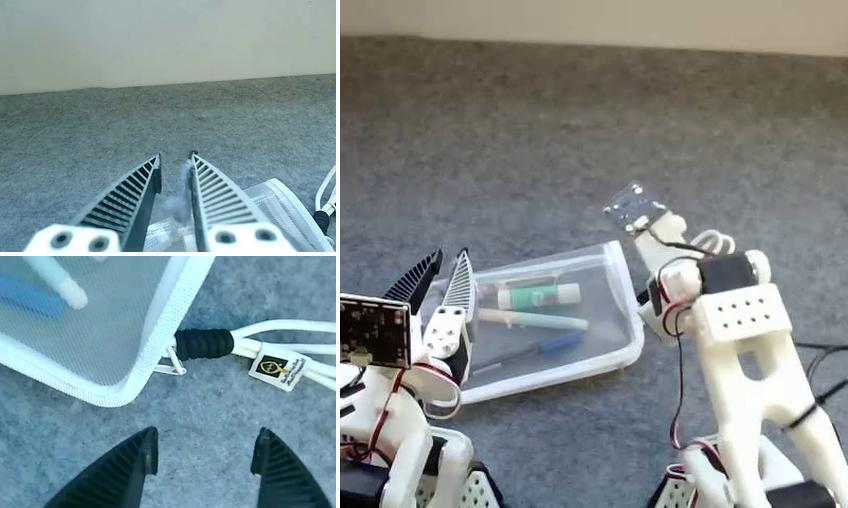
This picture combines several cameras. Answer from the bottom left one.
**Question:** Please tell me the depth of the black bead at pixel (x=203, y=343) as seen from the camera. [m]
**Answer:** 0.171 metres.

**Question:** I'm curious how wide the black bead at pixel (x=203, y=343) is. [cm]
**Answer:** 1.7 centimetres.

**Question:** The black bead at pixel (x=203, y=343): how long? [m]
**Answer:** 0.034 metres.

